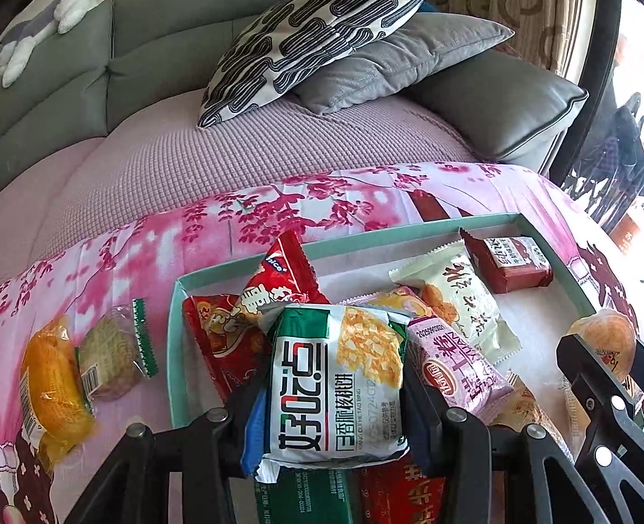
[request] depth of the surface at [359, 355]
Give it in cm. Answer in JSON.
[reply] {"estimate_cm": 9.9}
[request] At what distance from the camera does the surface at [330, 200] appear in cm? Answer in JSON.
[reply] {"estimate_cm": 24.6}
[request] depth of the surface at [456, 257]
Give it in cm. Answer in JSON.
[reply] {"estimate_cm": 18.1}
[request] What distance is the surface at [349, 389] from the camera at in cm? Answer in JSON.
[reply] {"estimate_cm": 9.1}
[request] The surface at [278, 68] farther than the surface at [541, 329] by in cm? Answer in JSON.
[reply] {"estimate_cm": 14.9}
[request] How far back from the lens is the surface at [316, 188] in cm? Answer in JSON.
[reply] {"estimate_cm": 25.7}
